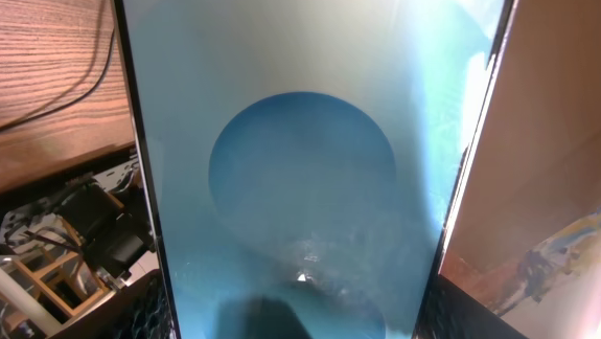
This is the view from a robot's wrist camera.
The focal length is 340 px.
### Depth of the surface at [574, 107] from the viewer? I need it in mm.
674 millimetres

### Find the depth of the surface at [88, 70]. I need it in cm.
35.5 centimetres

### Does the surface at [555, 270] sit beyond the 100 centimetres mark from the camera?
Yes

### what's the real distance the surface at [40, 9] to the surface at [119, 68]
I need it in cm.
13.1 centimetres

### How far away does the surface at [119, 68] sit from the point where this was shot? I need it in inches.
15.5 inches

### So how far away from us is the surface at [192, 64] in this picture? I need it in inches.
2.5 inches

